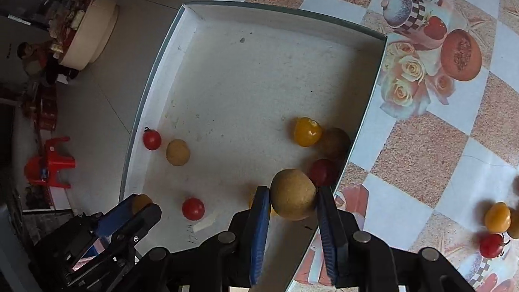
If the robot picked up the red tomato near (192, 208), it would carry it to the tan round fruit near (293, 190) by moving it to the right in the frame.
The way the red tomato near (192, 208) must go, vertically in the frame, to land at the white shallow tray near (234, 73) is up.
Pushing the tan round fruit near (293, 190) to the white shallow tray near (234, 73) moves it, in depth from the camera, farther
The way the tan round fruit near (293, 190) must go, vertically in the frame, to land at the white shallow tray near (234, 73) is up.
toward the tan round fruit near (293, 190), the camera-relative depth direction for the red tomato near (192, 208): closer
